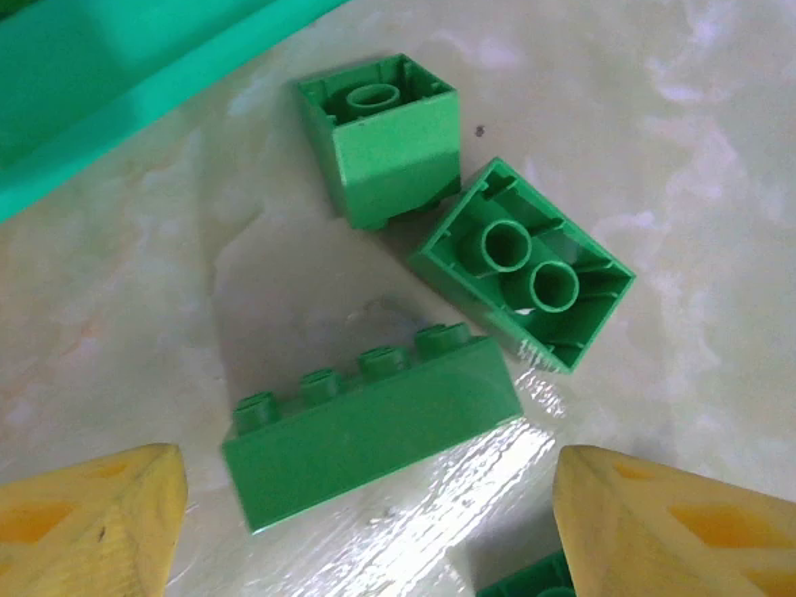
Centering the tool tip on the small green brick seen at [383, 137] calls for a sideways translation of 0.3 cm right.
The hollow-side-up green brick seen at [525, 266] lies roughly 6.6 cm from the fingertips.
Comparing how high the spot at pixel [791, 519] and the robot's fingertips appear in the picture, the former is lower.
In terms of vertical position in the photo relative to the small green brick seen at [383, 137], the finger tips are further down.
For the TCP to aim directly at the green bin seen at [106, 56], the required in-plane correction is 5.2 cm left and 5.9 cm up.
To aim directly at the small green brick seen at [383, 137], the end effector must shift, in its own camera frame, up.
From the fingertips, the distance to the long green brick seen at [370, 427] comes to 1.9 cm.
